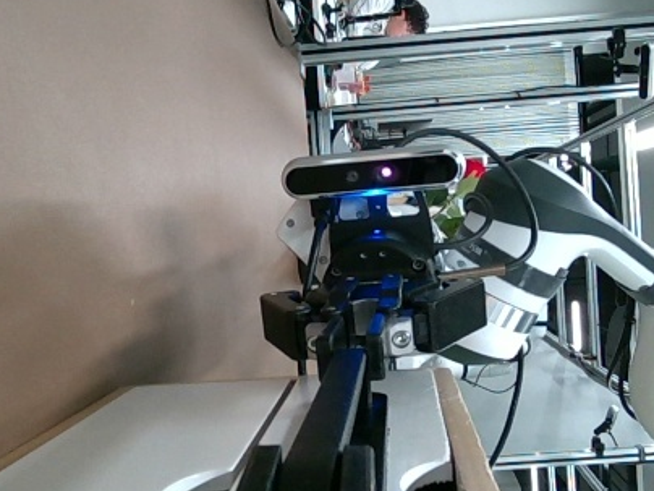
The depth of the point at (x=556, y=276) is 52.6 cm.
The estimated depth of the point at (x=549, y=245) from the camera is 51.9 cm.
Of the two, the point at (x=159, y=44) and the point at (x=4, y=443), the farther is the point at (x=159, y=44).
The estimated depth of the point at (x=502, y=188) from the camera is 53.3 cm.
